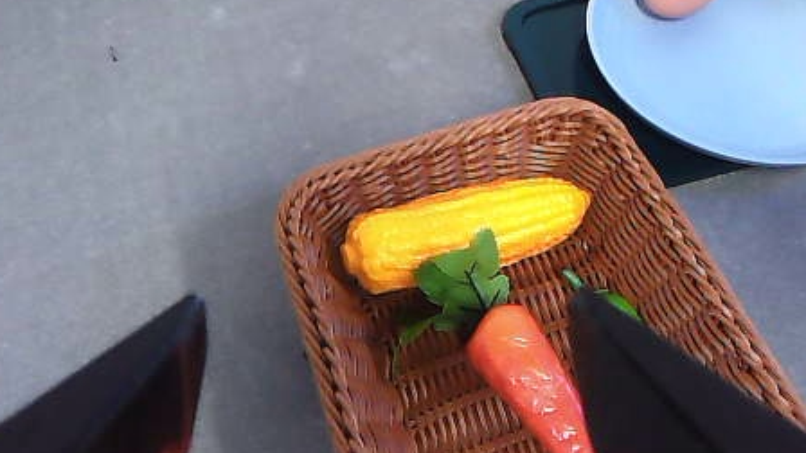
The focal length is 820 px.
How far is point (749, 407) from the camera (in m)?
0.090
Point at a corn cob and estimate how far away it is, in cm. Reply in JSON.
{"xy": [531, 214], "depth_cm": 43.4}
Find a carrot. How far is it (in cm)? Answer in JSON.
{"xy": [511, 355], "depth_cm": 39.2}
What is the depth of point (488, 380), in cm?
39.8
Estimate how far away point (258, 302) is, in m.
0.469
